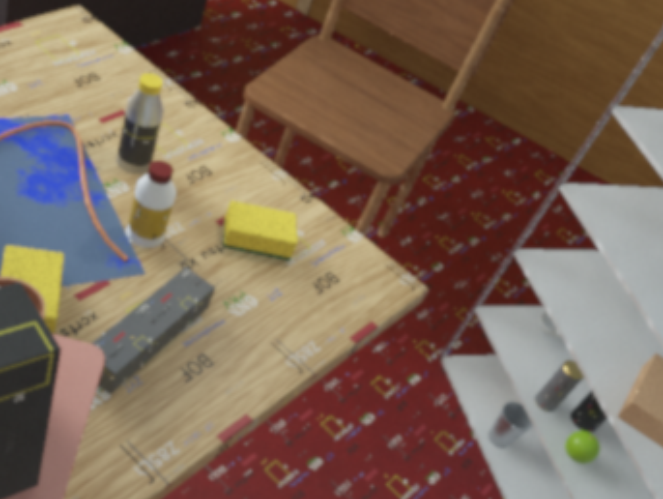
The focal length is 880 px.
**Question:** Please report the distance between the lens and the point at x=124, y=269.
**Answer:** 1.09 m

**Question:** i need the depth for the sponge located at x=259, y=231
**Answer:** 1.17 m

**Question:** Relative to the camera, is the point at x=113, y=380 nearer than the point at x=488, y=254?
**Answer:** Yes

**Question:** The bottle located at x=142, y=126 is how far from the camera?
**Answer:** 1.17 m

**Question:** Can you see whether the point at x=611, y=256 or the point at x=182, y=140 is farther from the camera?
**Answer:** The point at x=611, y=256

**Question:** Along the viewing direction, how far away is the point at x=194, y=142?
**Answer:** 1.32 m

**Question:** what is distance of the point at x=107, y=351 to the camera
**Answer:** 0.94 m

